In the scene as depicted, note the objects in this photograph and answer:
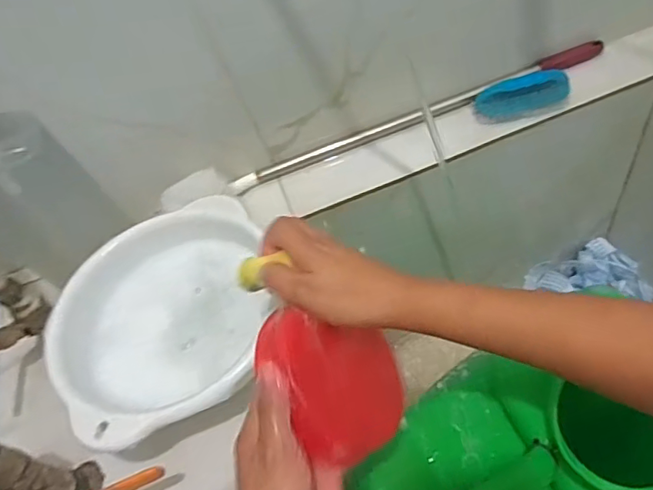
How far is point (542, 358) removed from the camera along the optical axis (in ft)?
1.064

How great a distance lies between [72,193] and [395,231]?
36.4 cm

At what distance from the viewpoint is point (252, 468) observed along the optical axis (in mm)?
348

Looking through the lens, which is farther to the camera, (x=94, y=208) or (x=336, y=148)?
(x=336, y=148)

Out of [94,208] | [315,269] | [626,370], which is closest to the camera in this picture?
[626,370]

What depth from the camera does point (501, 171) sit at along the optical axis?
0.797 metres

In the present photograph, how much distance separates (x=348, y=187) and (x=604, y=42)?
1.340 ft

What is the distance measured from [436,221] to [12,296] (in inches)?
18.17

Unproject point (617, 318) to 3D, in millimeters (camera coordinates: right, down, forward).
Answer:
(175, 45, 298)

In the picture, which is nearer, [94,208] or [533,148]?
[94,208]

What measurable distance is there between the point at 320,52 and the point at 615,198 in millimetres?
573

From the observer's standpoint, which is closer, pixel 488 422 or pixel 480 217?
pixel 488 422

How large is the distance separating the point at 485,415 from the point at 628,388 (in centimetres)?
20.3

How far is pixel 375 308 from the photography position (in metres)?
0.366

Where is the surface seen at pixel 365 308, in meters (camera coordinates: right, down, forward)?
(0.029, 0.042, 0.368)

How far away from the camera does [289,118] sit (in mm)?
622

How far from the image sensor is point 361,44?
1.880 feet

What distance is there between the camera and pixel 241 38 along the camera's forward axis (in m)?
0.549

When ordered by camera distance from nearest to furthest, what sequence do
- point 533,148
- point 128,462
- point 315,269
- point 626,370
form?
point 626,370 → point 315,269 → point 128,462 → point 533,148

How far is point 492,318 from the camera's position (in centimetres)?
33.7

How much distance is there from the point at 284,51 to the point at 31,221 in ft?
0.933

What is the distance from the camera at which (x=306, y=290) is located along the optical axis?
0.380m

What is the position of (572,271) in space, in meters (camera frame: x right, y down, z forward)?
(0.449, 0.050, 0.913)
